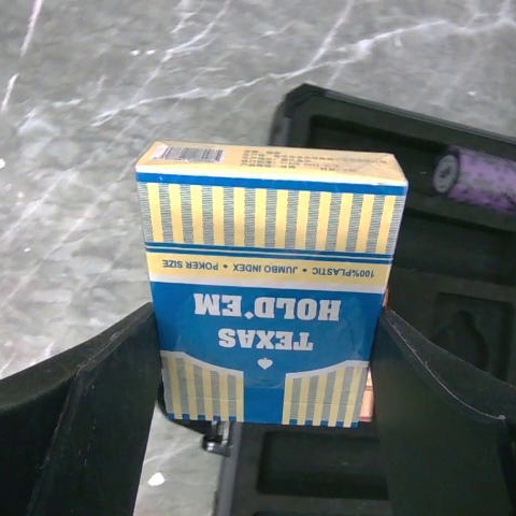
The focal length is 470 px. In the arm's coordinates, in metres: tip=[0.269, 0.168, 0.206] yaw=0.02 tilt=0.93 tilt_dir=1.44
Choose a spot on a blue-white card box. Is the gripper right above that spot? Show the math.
Blue-white card box: pixel (269, 278)
Where the gripper would land: (266, 314)
Error right in the picture ≈ -0.003 m
Error up in the picture ≈ 0.011 m
Picture right, in the arm's axes = (cos(yaw), sin(yaw)) = (cos(0.02), sin(0.02)) = (1.000, 0.020)
Picture up, in the arm's axes = (-sin(yaw), cos(yaw)) = (-0.020, 1.000)
Move = error right × picture right + error up × picture up = -0.003 × (1.000, 0.020) + 0.011 × (-0.020, 1.000) = (-0.003, 0.011) m
Target = tip + move = (0.269, 0.168) + (-0.003, 0.011) = (0.266, 0.179) m
Distance to move = √((-0.003)² + 0.011²) = 0.011 m
Lined up (within 0.02 m)? 0.011 < 0.02, so yes
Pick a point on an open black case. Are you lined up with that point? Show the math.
Open black case: pixel (464, 278)
Where the gripper would land: (266, 314)
Error right in the picture ≈ 0.180 m
Error up in the picture ≈ 0.011 m
Picture right, in the arm's axes = (cos(yaw), sin(yaw)) = (cos(0.02), sin(0.02)) = (1.000, 0.020)
Picture up, in the arm's axes = (-sin(yaw), cos(yaw)) = (-0.020, 1.000)
Move = error right × picture right + error up × picture up = 0.180 × (1.000, 0.020) + 0.011 × (-0.020, 1.000) = (0.180, 0.015) m
Target = tip + move = (0.269, 0.168) + (0.180, 0.015) = (0.449, 0.183) m
Distance to move = √(0.180² + 0.015²) = 0.181 m
Lined up (within 0.02 m)? 0.181 ≥ 0.02, so no
